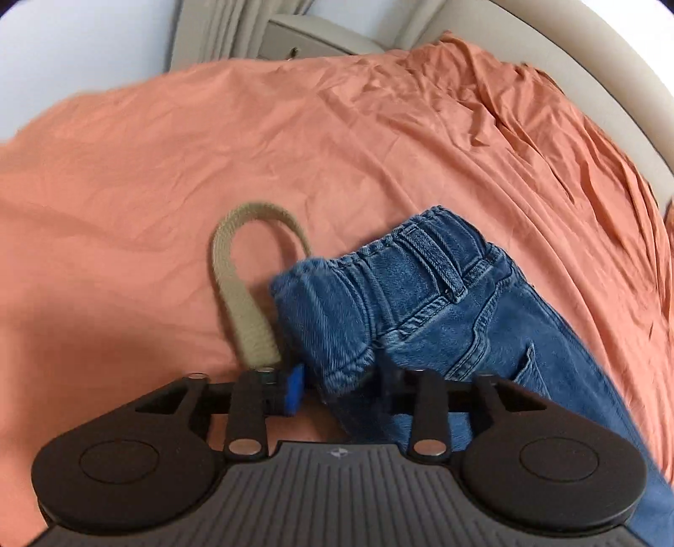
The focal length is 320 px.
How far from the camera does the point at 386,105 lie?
35.2 cm

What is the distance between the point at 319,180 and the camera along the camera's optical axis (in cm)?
21.8

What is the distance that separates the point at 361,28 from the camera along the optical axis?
0.98m

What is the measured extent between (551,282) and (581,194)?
469mm

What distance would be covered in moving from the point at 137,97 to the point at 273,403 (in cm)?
26.4

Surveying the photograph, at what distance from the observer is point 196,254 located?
153 millimetres

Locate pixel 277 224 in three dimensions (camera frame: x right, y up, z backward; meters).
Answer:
(-0.035, 0.034, -0.184)

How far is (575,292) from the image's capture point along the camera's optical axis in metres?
0.29

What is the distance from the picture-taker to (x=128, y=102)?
0.18 m

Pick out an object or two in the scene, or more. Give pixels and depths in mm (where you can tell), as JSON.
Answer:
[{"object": "beige bedside cabinet", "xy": [311, 38], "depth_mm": 806}, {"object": "beige headboard", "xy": [590, 75]}, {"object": "orange bed sheet", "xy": [252, 139], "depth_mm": 215}]

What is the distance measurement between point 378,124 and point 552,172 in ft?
1.63

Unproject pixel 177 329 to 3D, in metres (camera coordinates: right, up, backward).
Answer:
(-0.073, -0.022, -0.131)

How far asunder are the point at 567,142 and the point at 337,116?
0.64 m

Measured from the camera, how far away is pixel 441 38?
67.6 cm

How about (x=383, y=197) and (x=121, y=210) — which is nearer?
(x=121, y=210)

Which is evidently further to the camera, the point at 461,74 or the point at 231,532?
the point at 461,74

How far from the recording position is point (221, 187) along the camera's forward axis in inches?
7.13

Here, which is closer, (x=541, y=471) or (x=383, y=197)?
(x=541, y=471)
